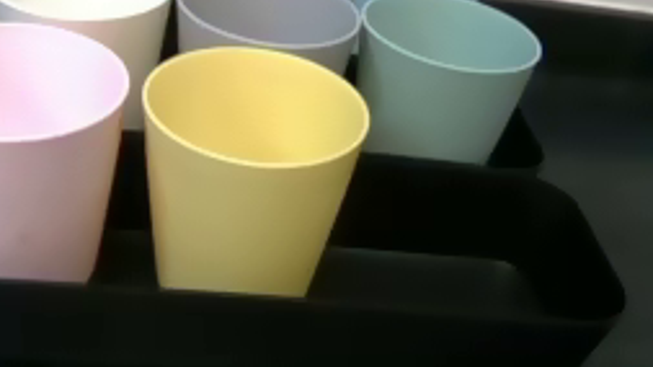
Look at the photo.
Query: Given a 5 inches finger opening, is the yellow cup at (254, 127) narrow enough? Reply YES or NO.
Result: YES
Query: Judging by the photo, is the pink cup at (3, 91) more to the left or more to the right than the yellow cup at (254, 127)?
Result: left
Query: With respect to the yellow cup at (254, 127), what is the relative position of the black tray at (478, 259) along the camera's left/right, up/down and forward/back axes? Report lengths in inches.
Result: 3.7 right, 2.1 down and 2.1 forward
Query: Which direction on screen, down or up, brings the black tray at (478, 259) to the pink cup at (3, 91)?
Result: up
